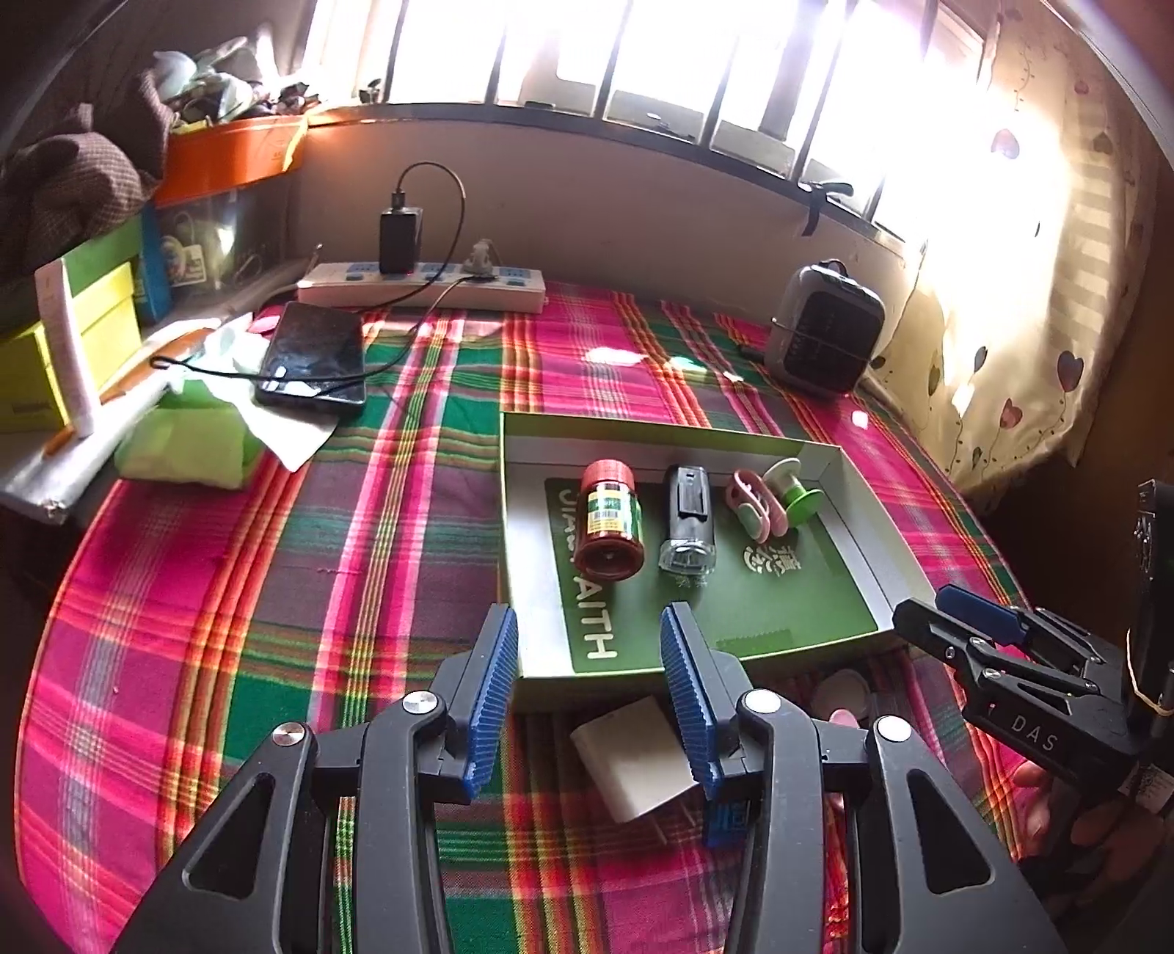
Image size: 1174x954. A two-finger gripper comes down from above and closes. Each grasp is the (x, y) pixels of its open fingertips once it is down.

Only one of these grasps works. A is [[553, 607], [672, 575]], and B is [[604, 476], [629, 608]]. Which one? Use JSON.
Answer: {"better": "B", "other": "slips"}

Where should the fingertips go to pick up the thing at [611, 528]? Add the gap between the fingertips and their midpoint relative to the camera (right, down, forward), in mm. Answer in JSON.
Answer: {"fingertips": [[548, 530], [646, 536]], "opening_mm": 50, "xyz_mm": [7, 17, 223]}

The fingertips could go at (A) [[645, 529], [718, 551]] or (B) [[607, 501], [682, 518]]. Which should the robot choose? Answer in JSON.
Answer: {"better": "A", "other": "finger_hits_object"}

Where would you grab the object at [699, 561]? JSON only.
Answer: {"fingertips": [[640, 513], [718, 534]]}

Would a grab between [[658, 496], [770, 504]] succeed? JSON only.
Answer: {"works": false, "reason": "finger_hits_object"}

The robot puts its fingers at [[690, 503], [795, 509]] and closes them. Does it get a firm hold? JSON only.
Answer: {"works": false, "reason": "finger_hits_object"}

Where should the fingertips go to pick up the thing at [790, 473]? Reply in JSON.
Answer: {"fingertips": [[723, 515], [823, 527]]}

